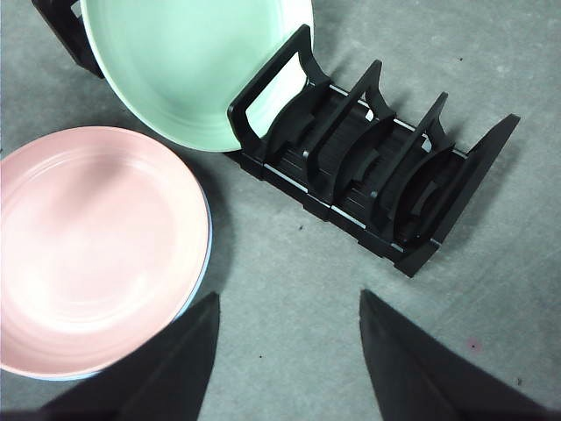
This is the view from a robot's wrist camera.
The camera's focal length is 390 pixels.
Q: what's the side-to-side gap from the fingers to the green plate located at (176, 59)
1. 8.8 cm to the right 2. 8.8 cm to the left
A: 2
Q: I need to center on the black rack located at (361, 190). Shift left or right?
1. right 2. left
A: 1
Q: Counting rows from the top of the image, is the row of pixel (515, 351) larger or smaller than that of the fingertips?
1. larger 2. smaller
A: 1
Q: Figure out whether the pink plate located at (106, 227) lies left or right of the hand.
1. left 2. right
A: 1
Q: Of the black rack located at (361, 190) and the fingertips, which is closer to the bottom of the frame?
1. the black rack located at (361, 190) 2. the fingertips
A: 2
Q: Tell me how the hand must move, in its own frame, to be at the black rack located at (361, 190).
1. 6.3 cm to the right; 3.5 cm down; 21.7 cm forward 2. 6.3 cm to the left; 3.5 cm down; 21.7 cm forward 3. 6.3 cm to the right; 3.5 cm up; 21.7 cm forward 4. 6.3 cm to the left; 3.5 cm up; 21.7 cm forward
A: 1
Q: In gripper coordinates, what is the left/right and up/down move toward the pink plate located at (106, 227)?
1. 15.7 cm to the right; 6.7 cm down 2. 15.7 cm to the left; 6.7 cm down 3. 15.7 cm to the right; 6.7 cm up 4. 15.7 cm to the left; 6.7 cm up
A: 2
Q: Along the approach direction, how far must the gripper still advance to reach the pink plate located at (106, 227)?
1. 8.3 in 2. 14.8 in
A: 1
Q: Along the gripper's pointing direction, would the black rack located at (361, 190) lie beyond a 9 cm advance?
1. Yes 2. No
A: 1
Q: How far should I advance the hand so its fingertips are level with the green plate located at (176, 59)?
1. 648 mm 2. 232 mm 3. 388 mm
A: 2
